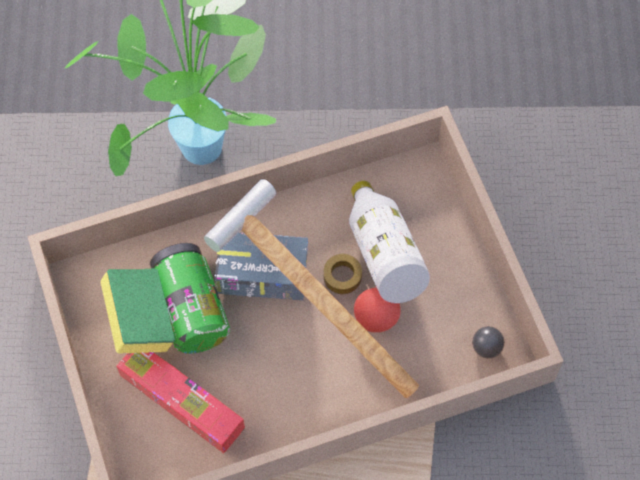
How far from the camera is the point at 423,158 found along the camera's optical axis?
1968 mm

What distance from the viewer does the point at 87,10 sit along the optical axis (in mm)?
2940

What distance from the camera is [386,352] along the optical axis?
1.786m

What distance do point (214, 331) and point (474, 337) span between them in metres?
0.341

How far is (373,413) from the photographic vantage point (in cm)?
180.6

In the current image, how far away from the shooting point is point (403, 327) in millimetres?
1857

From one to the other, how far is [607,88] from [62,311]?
1.424 metres

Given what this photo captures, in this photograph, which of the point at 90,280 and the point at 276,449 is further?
the point at 90,280

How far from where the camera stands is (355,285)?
1.867m

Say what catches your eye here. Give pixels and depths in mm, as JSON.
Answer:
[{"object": "box", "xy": [257, 269], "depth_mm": 1794}]

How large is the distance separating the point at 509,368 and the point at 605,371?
0.128 m

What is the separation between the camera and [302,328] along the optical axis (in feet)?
6.095

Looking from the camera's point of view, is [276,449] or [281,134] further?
[281,134]

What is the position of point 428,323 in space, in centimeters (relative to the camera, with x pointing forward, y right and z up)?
(186.0, 14.6, -11.2)

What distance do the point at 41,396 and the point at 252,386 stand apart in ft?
0.915

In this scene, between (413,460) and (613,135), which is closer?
(413,460)

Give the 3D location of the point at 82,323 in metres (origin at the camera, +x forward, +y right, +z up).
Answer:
(1.863, -0.320, -0.113)

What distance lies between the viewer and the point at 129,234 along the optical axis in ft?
6.253
